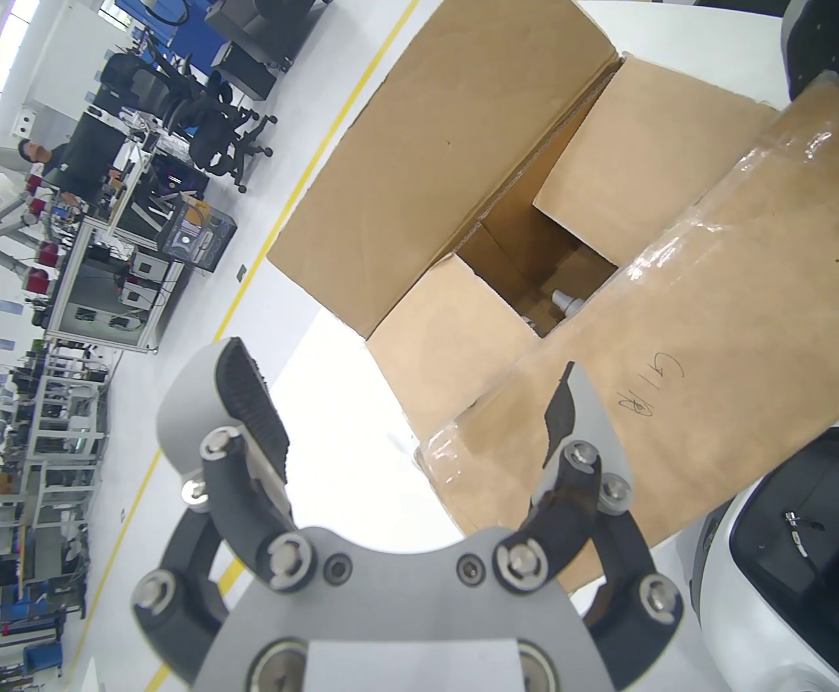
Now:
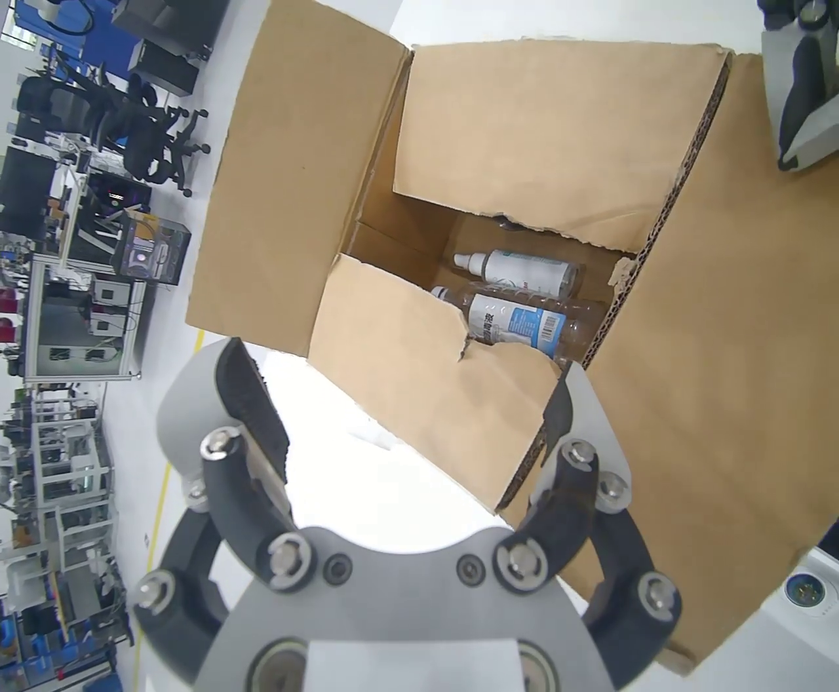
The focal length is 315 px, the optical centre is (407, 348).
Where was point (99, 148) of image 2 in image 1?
[169, 132]
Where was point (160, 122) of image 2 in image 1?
[231, 119]
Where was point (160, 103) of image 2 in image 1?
[234, 102]
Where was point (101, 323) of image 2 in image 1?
[132, 293]
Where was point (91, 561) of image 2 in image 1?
[63, 523]
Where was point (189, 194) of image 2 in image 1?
[243, 190]
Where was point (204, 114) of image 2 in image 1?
[273, 120]
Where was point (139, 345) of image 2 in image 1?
[163, 321]
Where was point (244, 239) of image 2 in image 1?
[311, 235]
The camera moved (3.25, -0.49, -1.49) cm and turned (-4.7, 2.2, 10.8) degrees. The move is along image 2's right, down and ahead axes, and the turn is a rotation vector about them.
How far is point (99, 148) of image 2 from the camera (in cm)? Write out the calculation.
In image 1: (169, 132)
Lens distortion: too large to triangulate
Estimated depth ≈ 213.0 cm
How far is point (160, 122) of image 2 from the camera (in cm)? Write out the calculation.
In image 1: (231, 119)
Lens distortion: too large to triangulate
Estimated depth ≈ 225.7 cm
